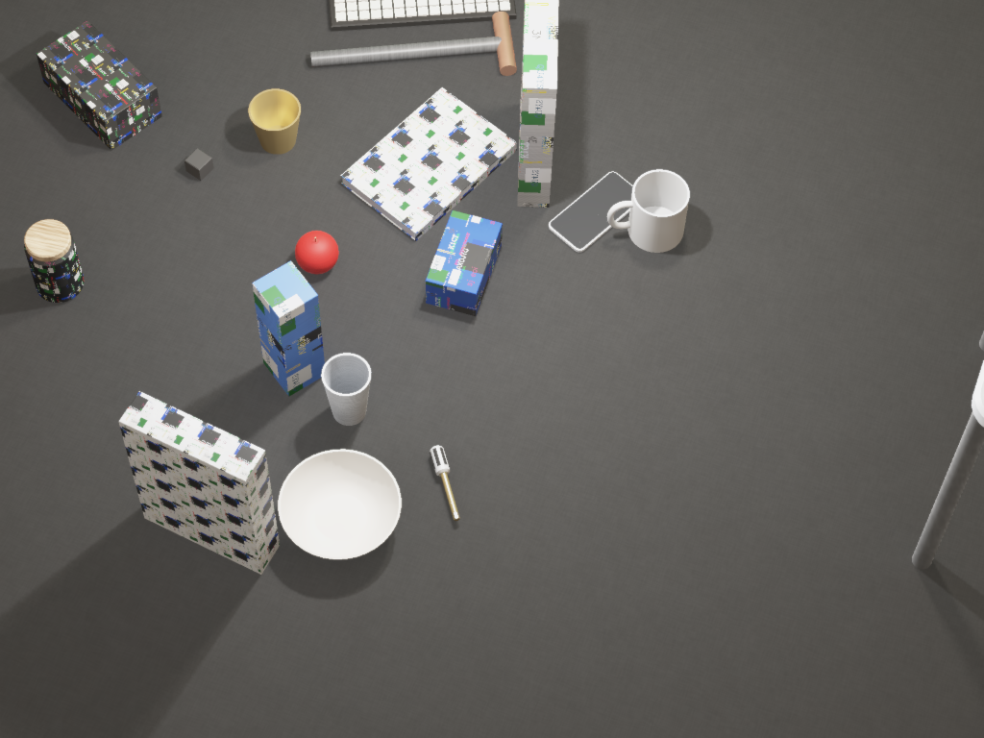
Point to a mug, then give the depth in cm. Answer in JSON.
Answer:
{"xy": [655, 210], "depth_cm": 342.1}

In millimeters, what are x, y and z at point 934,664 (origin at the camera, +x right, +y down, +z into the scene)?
(608, 406, 3054)

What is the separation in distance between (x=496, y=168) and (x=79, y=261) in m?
0.658

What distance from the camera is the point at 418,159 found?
11.288ft

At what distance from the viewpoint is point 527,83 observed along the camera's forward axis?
3171 mm

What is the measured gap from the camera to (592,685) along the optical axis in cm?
303.1

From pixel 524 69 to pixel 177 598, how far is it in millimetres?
895

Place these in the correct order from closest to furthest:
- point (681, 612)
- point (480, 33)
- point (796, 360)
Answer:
point (681, 612), point (796, 360), point (480, 33)

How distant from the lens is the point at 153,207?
3.416 m

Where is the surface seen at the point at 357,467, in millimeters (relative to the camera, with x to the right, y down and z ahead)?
(-191, 140, 3163)

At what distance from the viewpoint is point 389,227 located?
3403 millimetres

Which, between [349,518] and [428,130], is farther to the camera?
[428,130]

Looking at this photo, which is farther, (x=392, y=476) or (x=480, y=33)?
(x=480, y=33)

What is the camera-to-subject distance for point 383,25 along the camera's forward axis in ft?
11.781

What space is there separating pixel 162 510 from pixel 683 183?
918 mm

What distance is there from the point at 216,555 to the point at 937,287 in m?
1.154

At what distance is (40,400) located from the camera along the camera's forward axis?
3.242m

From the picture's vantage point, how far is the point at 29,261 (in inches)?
127.83
